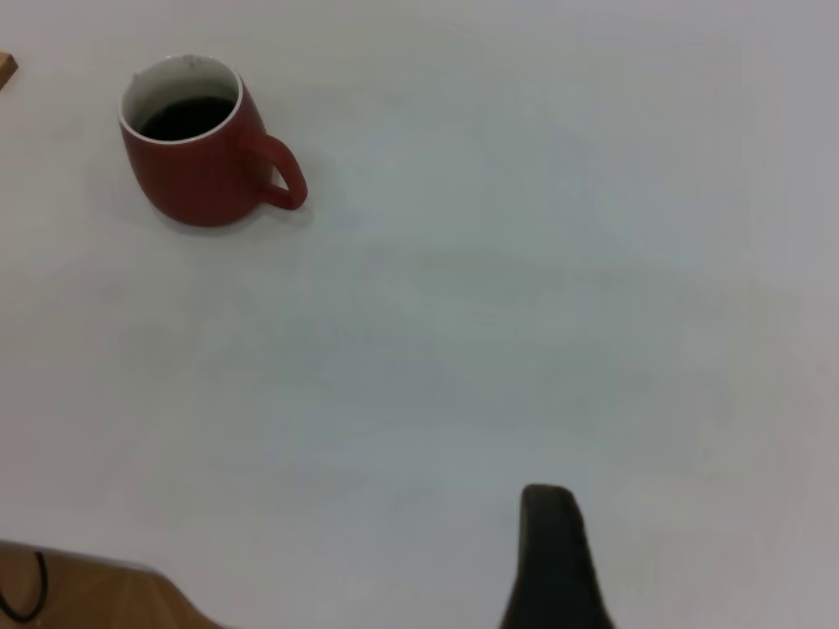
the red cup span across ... 9.7 cm
